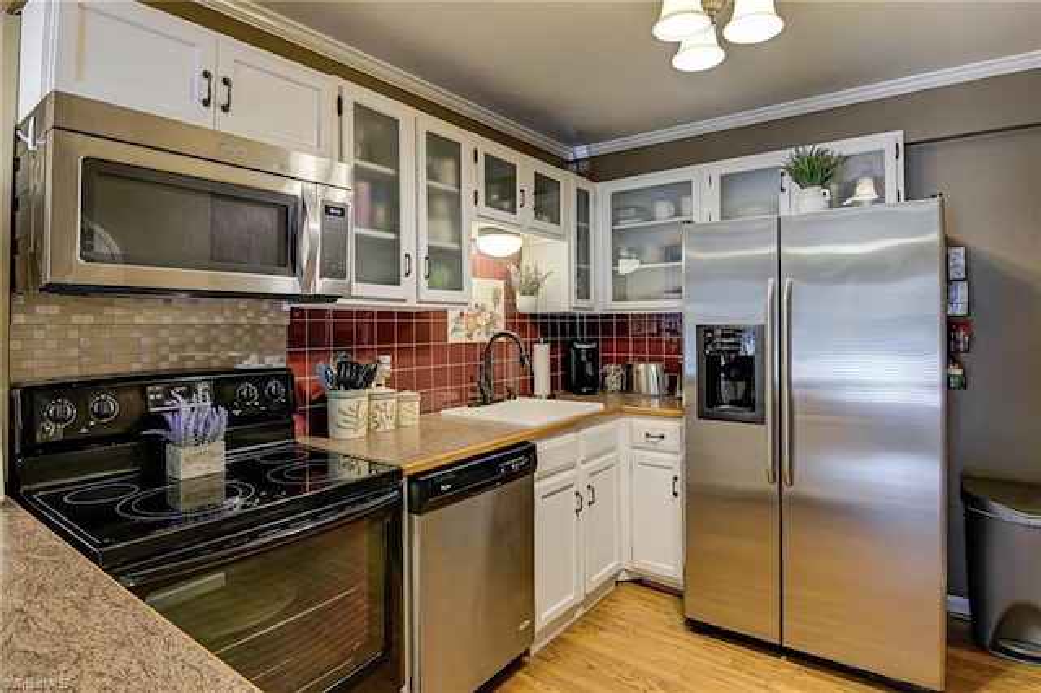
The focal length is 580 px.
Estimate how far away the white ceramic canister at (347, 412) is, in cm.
211.5
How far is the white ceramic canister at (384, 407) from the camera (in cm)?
226.4
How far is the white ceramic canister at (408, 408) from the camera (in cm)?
239.8
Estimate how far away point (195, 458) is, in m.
1.584
